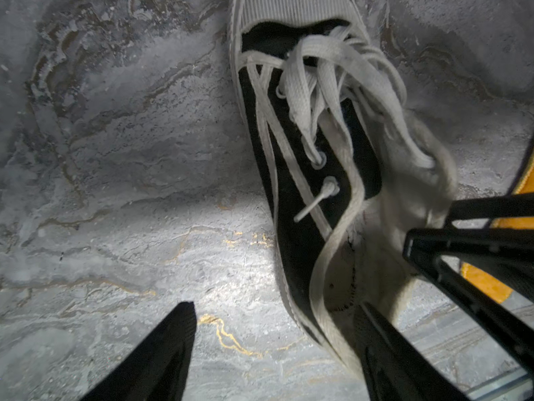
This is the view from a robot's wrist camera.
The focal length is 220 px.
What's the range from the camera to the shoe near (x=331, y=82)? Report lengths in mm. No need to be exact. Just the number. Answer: 128
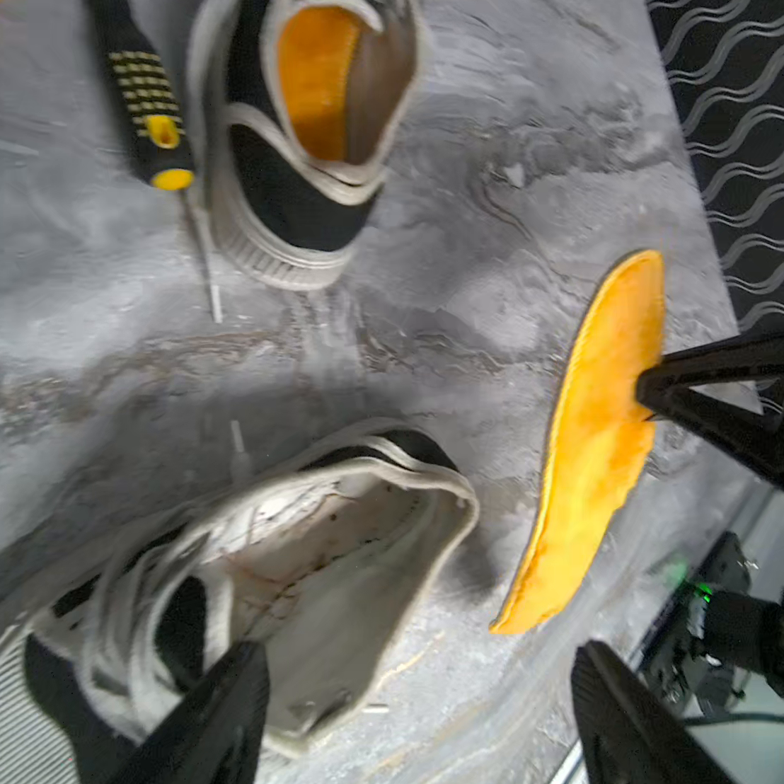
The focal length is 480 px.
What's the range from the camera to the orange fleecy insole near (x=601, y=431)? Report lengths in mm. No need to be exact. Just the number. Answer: 234
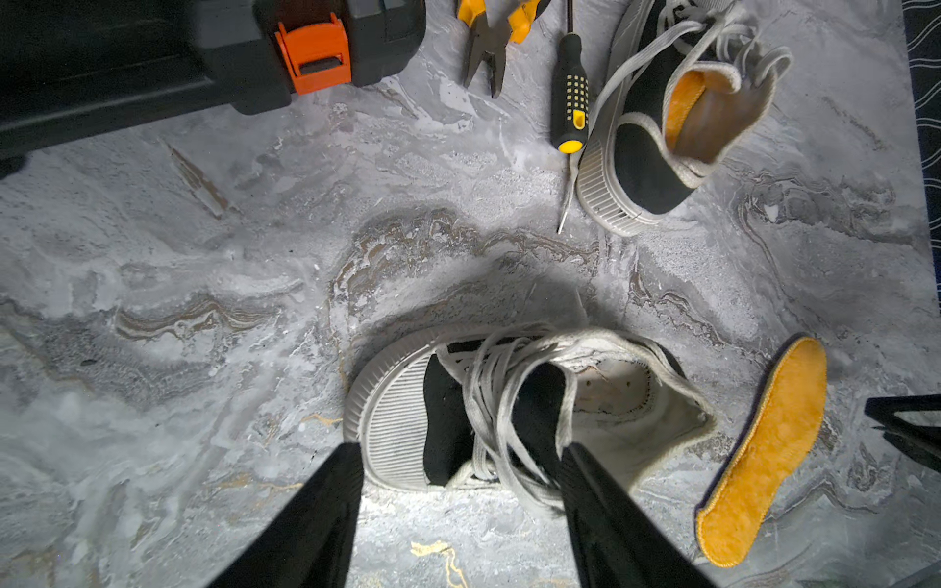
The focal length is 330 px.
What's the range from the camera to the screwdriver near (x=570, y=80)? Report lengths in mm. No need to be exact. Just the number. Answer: 262
